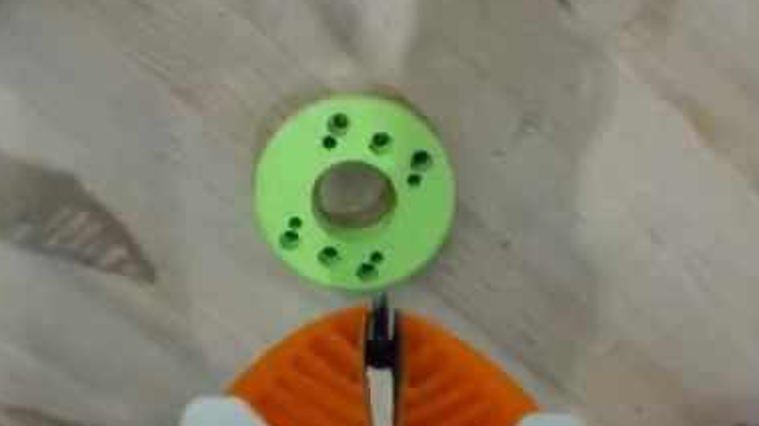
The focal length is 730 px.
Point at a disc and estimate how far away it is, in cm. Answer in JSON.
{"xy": [355, 247], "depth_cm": 33.7}
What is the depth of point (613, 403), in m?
0.393
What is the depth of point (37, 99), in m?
0.321
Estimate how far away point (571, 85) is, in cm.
31.8
